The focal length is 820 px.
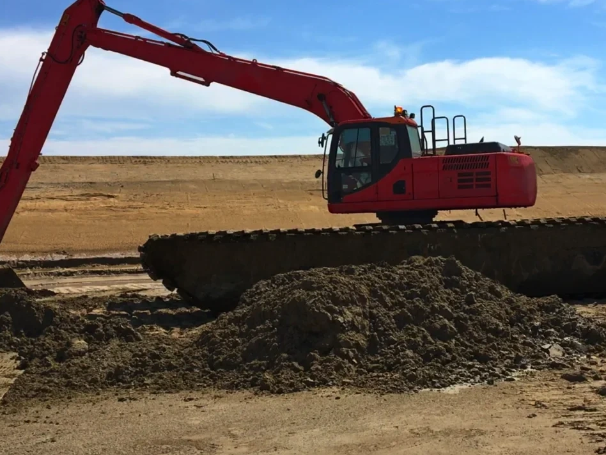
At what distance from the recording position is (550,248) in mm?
11828

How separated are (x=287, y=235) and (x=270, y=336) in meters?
3.48

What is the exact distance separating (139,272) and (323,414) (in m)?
11.4

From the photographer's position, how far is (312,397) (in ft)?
22.4

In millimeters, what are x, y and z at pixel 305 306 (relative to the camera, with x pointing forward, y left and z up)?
(7767, -22, -741)

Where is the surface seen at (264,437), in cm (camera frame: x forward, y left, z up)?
(586, 27, -149)

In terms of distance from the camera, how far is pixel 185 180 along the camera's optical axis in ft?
104

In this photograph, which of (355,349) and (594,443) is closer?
(594,443)

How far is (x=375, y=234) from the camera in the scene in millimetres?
11117

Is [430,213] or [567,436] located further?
[430,213]

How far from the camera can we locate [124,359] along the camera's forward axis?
7.90m

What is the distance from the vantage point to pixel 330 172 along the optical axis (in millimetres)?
12159

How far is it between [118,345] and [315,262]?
3430 mm

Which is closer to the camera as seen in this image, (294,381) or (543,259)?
(294,381)

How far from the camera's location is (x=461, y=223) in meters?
11.6

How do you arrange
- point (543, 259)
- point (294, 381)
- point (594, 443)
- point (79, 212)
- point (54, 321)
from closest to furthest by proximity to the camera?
point (594, 443), point (294, 381), point (54, 321), point (543, 259), point (79, 212)

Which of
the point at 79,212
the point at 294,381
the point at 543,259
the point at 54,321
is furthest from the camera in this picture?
the point at 79,212

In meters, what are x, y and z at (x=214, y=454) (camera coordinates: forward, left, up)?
(5.55, 0.59, -1.52)

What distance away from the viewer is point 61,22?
12503mm

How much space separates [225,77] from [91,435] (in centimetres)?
769

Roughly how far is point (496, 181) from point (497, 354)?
4.50m

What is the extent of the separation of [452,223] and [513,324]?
3.45 metres

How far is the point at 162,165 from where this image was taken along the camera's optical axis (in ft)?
113
